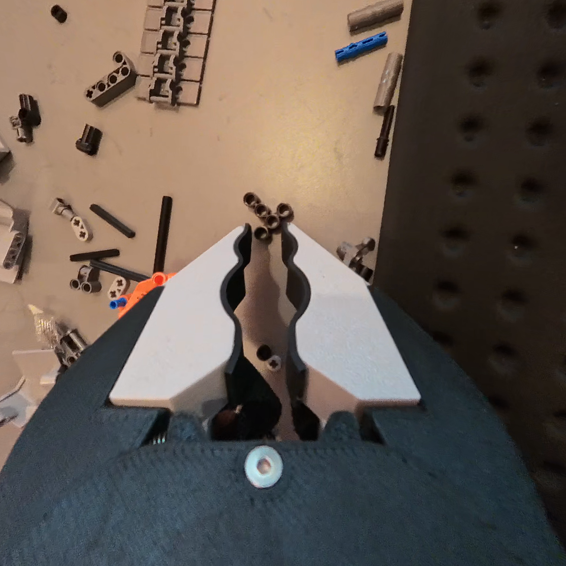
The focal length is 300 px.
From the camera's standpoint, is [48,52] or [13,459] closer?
[13,459]

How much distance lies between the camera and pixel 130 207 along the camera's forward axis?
0.166 metres

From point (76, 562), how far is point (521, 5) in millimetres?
197

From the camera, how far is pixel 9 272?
7.02 inches

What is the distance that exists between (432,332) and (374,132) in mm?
96

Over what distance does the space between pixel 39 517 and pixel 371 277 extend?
0.134 m

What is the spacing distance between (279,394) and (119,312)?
10.4 centimetres

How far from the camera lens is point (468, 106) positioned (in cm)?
11.7

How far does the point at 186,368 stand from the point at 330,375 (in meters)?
0.033

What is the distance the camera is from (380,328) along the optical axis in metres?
0.082

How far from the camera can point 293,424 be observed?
16.6 centimetres

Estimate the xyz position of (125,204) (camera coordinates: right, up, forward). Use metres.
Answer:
(-0.091, 0.046, 0.166)

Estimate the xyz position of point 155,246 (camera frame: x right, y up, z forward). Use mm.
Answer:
(-73, 22, 166)

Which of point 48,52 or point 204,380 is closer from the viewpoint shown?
point 204,380

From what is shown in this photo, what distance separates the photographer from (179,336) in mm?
78

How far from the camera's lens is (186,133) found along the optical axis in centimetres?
15.6

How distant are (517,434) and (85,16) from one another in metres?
0.299

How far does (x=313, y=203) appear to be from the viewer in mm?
151

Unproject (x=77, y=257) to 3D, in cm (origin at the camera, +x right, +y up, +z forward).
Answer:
(-12.1, 1.6, 17.0)

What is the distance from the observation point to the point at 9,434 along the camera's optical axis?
198 millimetres
